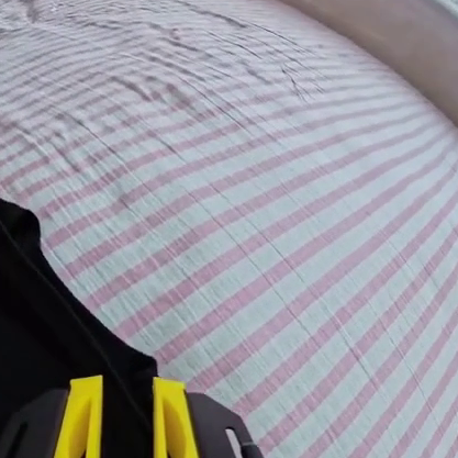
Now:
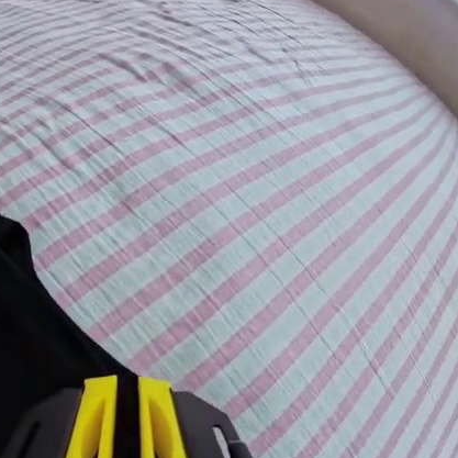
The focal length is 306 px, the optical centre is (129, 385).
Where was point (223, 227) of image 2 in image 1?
[207, 221]
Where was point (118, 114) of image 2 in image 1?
[123, 128]
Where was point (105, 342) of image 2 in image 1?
[97, 311]
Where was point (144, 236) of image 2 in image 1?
[136, 227]
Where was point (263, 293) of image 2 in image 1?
[240, 278]
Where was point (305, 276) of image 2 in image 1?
[284, 265]
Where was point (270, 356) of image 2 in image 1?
[245, 332]
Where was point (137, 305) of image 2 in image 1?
[126, 282]
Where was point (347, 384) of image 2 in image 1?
[325, 365]
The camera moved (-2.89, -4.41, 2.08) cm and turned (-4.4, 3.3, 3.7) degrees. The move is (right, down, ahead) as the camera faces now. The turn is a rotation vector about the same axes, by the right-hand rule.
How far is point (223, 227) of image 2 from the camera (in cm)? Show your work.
Same point in image 1: (207, 221)
Lens distortion: too large to triangulate
Depth by eye ≈ 22.0 cm
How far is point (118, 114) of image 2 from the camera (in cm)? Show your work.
Same point in image 1: (123, 128)
Lens distortion: too large to triangulate
Depth by eye ≈ 22.7 cm
